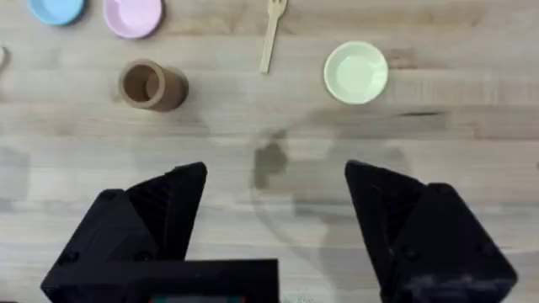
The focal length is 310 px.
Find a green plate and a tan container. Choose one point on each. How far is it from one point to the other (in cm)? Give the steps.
Green plate: pixel (356, 71), depth ≈ 39.3 cm
Tan container: pixel (160, 95), depth ≈ 35.9 cm
Offset across the image ≈ 24.1 cm
Depth offset = 39.3 − 35.9 = 3.4 cm
Distance = √(offset across the image² + depth offset²) = √(24.1² + 3.4²) = 24.3 cm
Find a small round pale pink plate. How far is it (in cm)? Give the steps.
Pixel: (131, 15)
Opposite edges: (105, 19), (160, 19)
Size in the image = 160 − 105 = 55 px
Actual size ≈ 7.5 cm
Distance = focal length × actual size ÷ size in the image = 310 × 7.5 ÷ 55 = 42.3 cm
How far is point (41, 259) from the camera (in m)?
0.44
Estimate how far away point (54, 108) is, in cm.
42.8
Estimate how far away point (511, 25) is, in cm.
38.5
